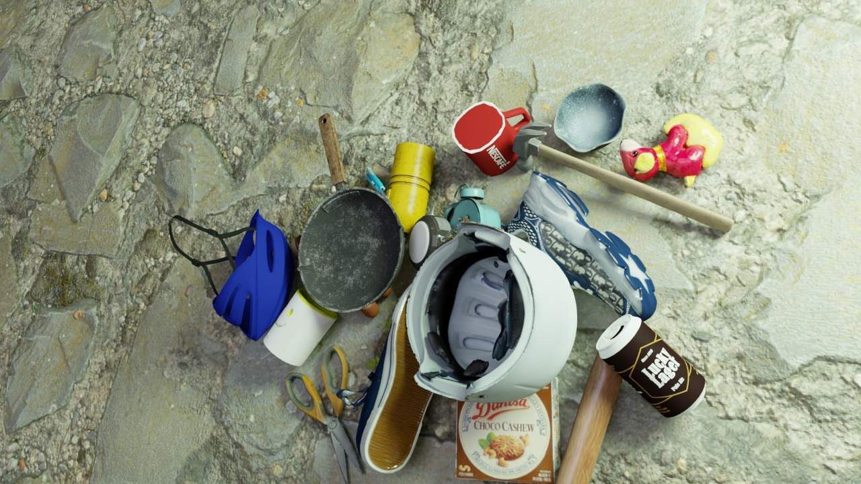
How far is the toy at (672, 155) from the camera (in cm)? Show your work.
Opposite edges: (620, 149), (721, 149)
True size across the view ≈ 14.5 cm
Size in the image = 721 - 620 = 101 px
Focal length ≈ 620 px
Depth = focal length * true size / size in the image = 620 * 14.5 / 101 = 89.0 cm
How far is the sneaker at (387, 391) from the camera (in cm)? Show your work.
Opposite edges: (410, 287), (380, 472)
True size across the view ≈ 29.3 cm
Size in the image = sqrt((410 - 380)^2 + (472 - 287)^2) = 187 px
Depth = focal length * true size / size in the image = 620 * 29.3 / 187 = 97.1 cm
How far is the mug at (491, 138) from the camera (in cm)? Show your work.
Opposite edges: (454, 122), (530, 122)
True size across the view ≈ 12.1 cm
Size in the image = 530 - 454 = 76 px
Depth = focal length * true size / size in the image = 620 * 12.1 / 76 = 98.7 cm
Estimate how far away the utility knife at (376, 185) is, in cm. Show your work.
Opposite edges: (365, 170), (388, 199)
True size across the view ≈ 6.4 cm
Size in the image = sqrt((388 - 365)^2 + (199 - 170)^2) = 37 px
Depth = focal length * true size / size in the image = 620 * 6.4 / 37 = 107.2 cm
